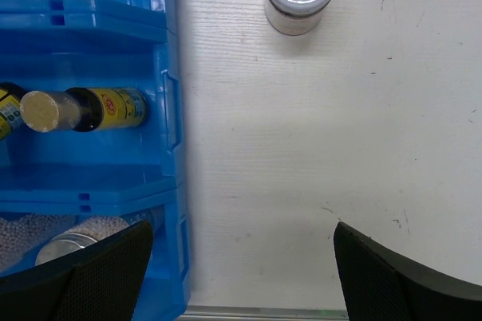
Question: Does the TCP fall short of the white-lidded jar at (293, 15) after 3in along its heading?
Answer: yes

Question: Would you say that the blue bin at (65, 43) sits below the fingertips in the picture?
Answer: No.

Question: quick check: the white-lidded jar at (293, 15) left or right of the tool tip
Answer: For the white-lidded jar at (293, 15), it's right.

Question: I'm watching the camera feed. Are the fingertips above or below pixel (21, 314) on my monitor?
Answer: The fingertips appear above pixel (21, 314) in the image.

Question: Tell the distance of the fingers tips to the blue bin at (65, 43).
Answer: 0.273m in a straight line.

